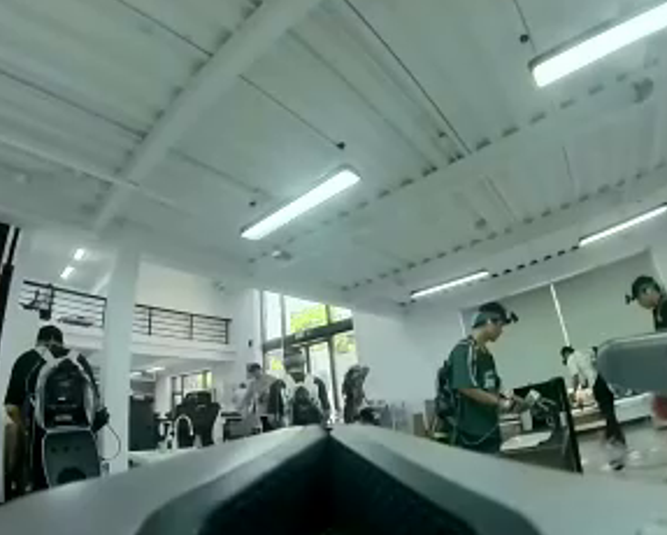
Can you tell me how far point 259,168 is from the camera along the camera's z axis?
8.290 ft

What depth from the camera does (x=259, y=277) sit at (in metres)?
4.12

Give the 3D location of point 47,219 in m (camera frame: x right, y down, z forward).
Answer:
(-2.348, -0.371, 2.362)

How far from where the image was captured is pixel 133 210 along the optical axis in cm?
280.8

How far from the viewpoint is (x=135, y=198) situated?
8.750 feet

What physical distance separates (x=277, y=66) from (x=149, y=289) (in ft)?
14.41

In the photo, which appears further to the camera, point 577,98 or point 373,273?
point 373,273

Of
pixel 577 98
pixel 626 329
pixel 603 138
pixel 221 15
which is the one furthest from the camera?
pixel 626 329

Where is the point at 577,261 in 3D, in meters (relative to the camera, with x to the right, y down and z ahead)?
(3.525, -0.054, 4.521)

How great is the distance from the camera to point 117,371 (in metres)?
2.58

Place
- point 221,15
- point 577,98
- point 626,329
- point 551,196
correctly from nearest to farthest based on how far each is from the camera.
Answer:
1. point 221,15
2. point 577,98
3. point 551,196
4. point 626,329

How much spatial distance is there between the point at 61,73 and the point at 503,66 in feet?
8.43

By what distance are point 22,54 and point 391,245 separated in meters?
3.74

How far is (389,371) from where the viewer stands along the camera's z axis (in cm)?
577.2

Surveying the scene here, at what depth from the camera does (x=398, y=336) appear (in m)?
5.78

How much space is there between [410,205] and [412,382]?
3.60 metres

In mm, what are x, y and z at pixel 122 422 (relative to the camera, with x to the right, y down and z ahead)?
(-1688, 1270, 2441)

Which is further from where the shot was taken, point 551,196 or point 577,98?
point 551,196

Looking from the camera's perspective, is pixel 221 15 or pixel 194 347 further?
pixel 194 347

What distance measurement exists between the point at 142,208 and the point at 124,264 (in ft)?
1.82

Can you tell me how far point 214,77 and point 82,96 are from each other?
88.8 centimetres

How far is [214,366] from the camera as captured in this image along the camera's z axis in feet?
18.36

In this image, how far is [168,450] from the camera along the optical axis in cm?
280.4
